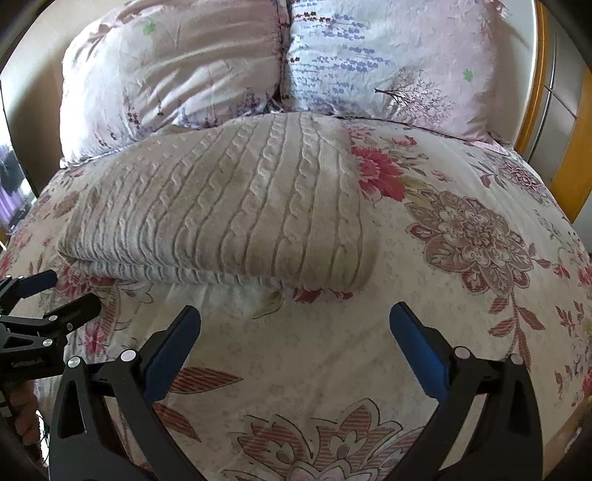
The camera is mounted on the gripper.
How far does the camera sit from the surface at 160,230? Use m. 0.108 meters
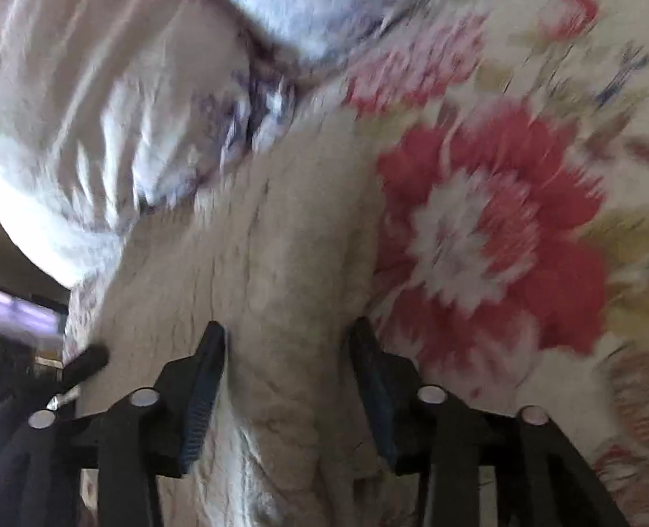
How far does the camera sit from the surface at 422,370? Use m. 0.126 meters
